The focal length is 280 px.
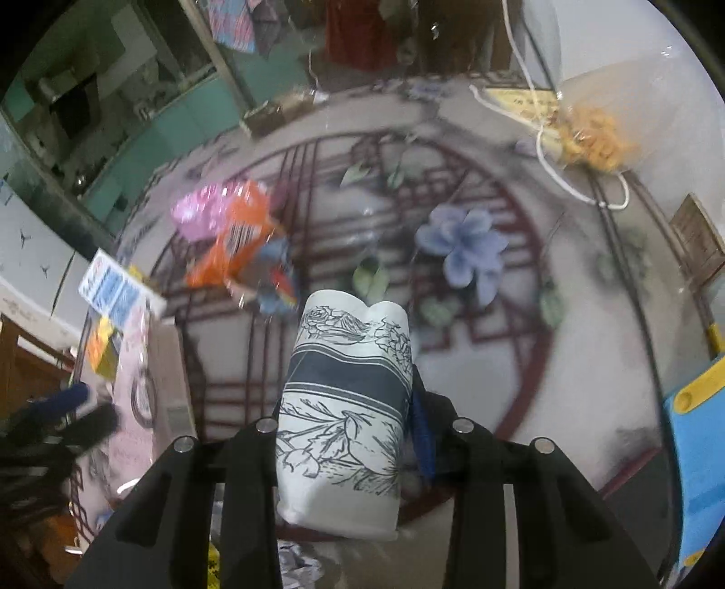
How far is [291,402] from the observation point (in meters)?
0.078

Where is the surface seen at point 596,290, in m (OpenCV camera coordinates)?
(0.178, -0.012, 0.158)

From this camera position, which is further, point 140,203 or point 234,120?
point 234,120

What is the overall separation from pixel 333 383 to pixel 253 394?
0.133 meters

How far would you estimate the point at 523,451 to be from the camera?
0.066 m

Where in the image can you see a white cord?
[541,156]

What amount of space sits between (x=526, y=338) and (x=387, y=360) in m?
0.119

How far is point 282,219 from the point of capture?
26.2 centimetres

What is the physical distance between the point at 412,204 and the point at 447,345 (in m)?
0.129

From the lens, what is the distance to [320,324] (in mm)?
98

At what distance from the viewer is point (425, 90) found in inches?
13.67

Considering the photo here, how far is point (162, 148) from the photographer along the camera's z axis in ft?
5.934

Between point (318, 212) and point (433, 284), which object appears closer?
point (433, 284)

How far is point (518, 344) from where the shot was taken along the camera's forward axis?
16.0 centimetres

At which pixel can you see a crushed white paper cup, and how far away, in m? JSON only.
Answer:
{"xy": [347, 408], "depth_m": 0.077}

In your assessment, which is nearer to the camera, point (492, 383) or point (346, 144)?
point (492, 383)

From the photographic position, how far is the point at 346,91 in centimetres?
40.4

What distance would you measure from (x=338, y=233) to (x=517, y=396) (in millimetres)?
188

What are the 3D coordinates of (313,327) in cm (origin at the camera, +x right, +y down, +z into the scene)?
(-1.8, 0.8, 9.7)

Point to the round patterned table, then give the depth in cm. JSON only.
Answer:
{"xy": [499, 317], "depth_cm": 17.0}
